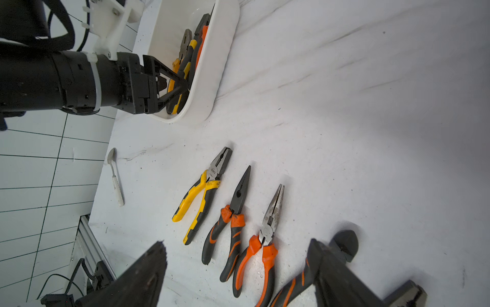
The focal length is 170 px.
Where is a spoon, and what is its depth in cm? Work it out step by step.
Pixel: (113, 150)
Endpoints: (110, 150), (119, 205)
Apparent size = √((119 − 110)² + (205 − 150)²) = 56 px
Real size ≈ 16.3 cm
Distance from the camera = focal length × real size ÷ apparent size = 170 × 16.3 ÷ 56 = 49.5 cm
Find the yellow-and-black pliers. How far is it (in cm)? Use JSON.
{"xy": [208, 182], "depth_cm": 28.4}
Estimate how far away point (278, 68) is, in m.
0.254
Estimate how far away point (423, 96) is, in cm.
16.8
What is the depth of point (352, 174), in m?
0.192
